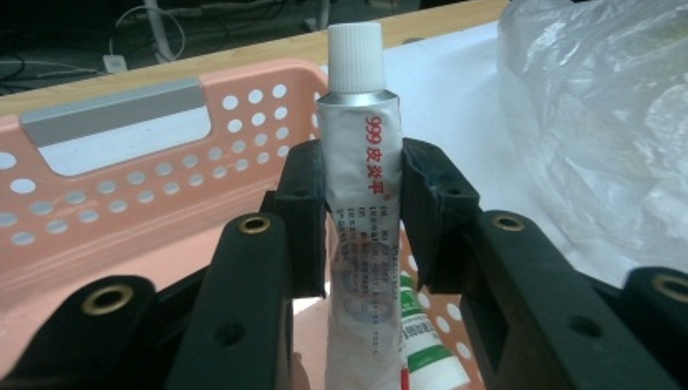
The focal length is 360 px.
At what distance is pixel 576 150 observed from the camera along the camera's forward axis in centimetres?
30.1

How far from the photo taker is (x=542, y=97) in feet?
1.058

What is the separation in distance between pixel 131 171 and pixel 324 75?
12.0 cm

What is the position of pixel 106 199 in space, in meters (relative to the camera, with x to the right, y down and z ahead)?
(-0.132, 0.003, 0.199)

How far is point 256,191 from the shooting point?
0.248m

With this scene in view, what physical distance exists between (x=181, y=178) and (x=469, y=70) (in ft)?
1.028

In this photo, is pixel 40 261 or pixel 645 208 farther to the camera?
pixel 645 208

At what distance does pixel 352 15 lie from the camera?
1.937 meters

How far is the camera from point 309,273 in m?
0.084

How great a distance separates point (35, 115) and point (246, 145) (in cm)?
10.2

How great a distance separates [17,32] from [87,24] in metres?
0.230

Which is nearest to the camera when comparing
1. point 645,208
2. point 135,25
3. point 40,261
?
point 40,261

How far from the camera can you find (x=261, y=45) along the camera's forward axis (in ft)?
1.339

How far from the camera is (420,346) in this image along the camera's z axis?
0.156 meters

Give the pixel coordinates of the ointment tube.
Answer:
[362, 186]

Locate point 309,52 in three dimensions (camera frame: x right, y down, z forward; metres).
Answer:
(-0.039, -0.158, 0.397)

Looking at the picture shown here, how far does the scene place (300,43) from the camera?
16.23 inches

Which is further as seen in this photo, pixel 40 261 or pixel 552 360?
pixel 40 261
